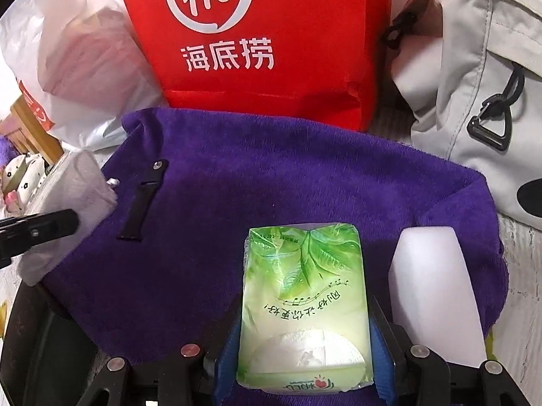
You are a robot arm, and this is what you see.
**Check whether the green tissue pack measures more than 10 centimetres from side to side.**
no

